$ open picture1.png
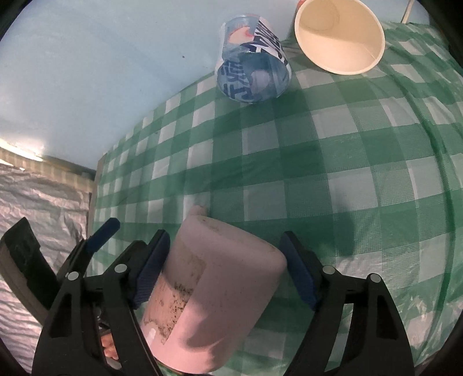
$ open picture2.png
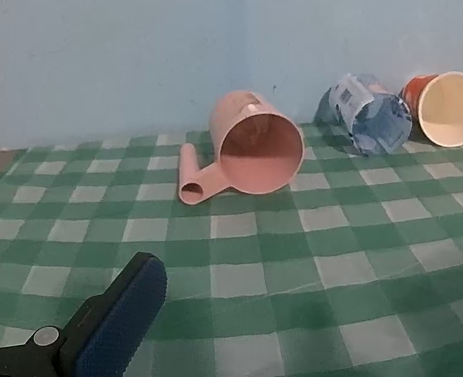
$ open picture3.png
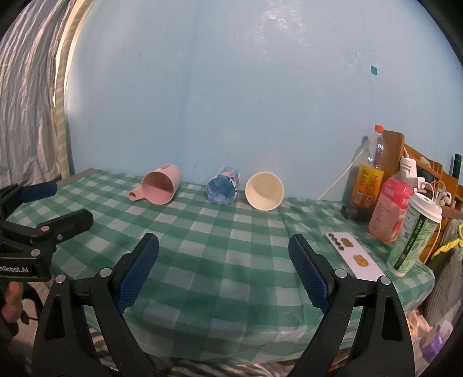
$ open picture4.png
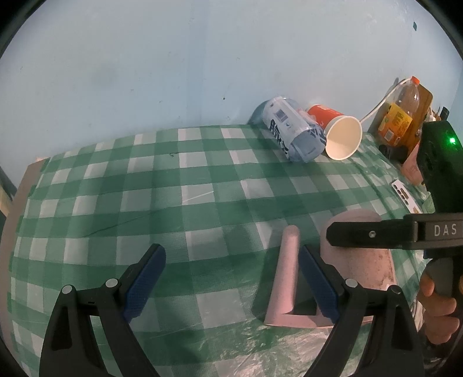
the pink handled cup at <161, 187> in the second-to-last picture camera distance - 0.399m
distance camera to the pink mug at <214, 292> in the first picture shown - 0.075m
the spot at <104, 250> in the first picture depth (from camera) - 0.283m
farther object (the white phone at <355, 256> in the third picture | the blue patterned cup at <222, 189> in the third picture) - the blue patterned cup
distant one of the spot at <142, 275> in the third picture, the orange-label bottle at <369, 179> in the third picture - the orange-label bottle at <369, 179> in the third picture
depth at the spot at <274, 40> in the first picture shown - 0.122m
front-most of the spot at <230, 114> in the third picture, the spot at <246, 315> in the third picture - the spot at <246, 315> in the third picture
